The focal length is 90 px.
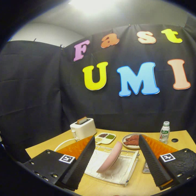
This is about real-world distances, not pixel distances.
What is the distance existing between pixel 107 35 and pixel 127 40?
1.033 feet

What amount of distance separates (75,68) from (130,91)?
2.530ft

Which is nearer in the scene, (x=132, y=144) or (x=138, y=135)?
(x=132, y=144)

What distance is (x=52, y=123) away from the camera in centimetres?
104.0

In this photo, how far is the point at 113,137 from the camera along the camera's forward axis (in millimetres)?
633

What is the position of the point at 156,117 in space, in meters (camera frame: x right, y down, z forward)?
(0.485, 0.192, 0.614)

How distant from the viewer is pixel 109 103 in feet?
2.782

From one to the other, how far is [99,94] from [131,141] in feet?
1.927

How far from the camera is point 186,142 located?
0.906ft

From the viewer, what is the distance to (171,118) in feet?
1.766

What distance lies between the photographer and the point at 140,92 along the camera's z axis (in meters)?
0.694

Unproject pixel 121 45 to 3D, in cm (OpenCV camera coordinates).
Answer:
(20.7, -63.8, 77.0)

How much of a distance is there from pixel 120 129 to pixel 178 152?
812 millimetres

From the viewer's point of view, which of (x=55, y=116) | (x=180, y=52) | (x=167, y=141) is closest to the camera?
(x=167, y=141)

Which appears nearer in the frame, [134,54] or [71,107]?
[134,54]

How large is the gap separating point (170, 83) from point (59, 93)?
4.209 ft

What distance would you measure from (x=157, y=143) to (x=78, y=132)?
621 mm

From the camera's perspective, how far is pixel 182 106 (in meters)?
0.483

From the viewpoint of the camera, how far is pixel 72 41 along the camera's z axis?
120.5 centimetres

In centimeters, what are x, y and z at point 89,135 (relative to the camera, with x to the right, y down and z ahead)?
(-8.6, 35.5, 69.0)

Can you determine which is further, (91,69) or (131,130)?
(91,69)

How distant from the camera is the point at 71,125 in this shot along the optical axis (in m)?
0.670

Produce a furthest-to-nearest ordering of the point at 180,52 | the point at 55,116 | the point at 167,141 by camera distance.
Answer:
the point at 55,116 > the point at 180,52 > the point at 167,141
